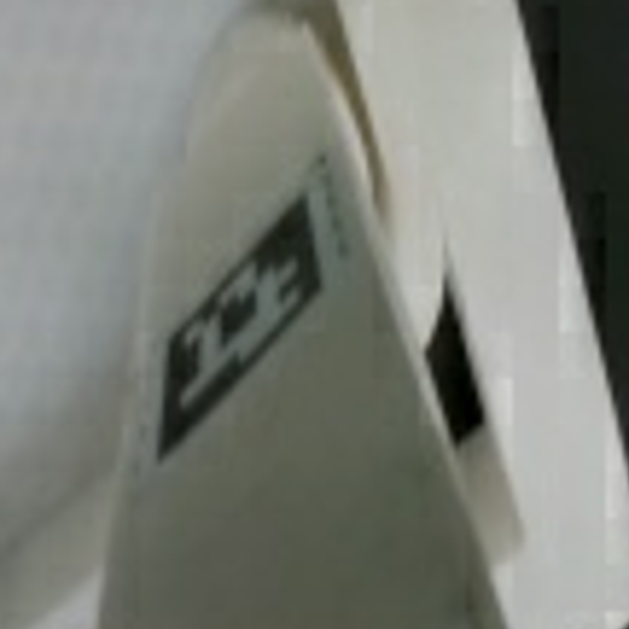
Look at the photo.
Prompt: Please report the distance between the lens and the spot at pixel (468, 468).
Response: Approximately 8.0 in.

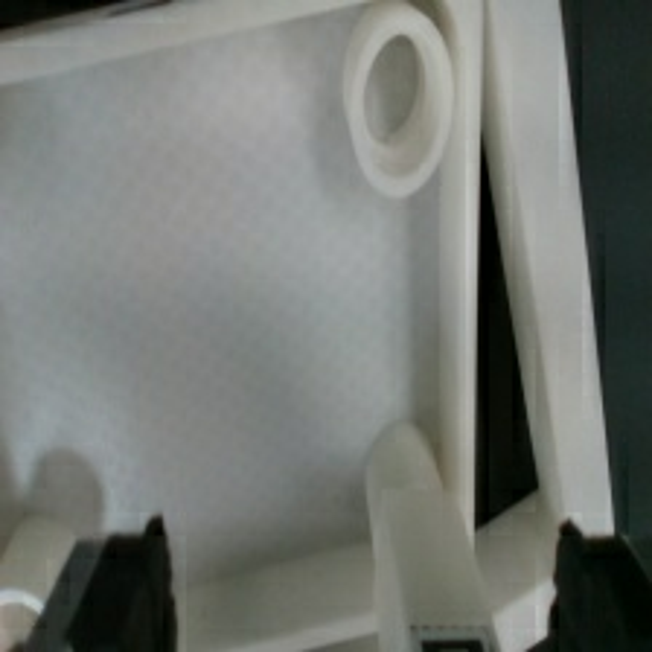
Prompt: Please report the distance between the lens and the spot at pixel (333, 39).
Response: Approximately 6.6 in.

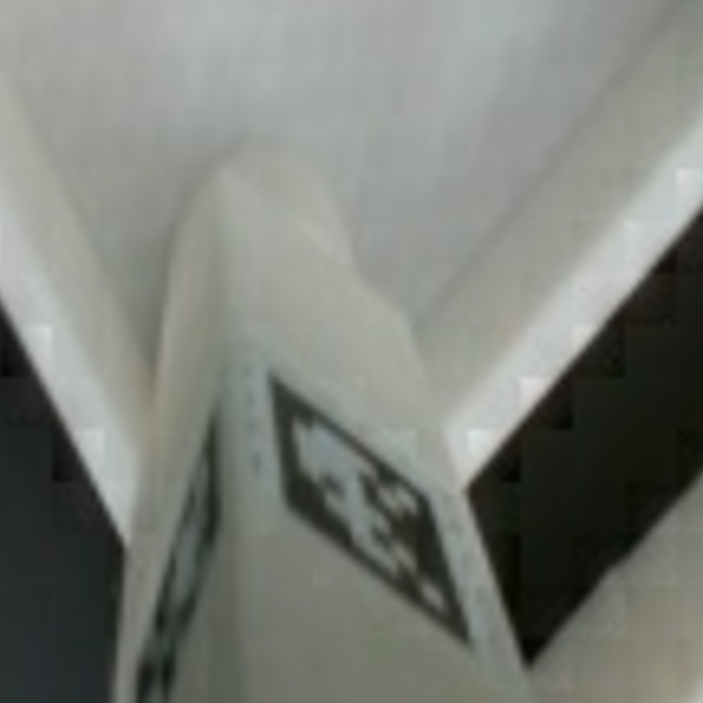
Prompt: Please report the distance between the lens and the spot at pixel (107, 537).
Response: Approximately 7.3 in.

